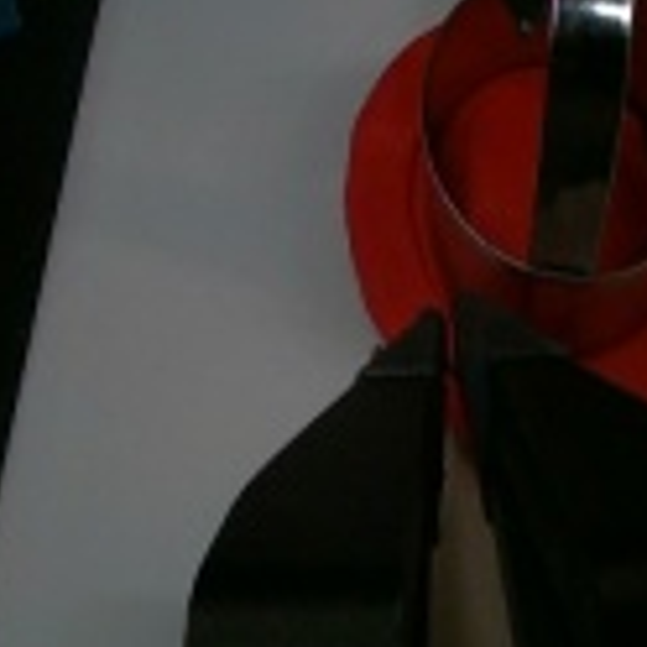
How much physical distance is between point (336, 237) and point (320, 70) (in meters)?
0.034

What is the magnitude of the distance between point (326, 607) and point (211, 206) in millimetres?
119

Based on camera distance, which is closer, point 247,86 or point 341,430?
point 341,430

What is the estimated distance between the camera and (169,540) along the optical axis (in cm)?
16.2

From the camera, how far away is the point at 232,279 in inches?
6.98

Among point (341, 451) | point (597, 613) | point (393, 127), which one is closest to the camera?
point (597, 613)

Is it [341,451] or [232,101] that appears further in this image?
[232,101]

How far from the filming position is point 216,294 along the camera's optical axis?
177mm

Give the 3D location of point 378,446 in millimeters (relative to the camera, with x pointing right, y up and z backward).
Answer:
(7, -11, -96)

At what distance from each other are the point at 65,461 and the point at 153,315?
0.089ft

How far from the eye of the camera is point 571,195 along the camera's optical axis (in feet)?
0.380

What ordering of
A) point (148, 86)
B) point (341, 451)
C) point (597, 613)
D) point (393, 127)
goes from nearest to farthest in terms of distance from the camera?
point (597, 613) → point (341, 451) → point (393, 127) → point (148, 86)

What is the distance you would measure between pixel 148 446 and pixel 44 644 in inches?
1.23

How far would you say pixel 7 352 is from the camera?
183 mm

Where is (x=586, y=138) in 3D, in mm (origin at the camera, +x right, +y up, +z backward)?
(37, 20, -111)

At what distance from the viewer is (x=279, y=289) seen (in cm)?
17.4

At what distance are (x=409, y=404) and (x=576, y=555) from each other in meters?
0.033

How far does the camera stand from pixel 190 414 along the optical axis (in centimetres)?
16.9

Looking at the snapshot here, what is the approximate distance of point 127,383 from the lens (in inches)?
6.82

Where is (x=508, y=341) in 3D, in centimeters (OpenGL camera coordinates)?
(2.8, -0.2, -12.0)

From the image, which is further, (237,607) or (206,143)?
(206,143)

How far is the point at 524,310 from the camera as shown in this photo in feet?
0.438
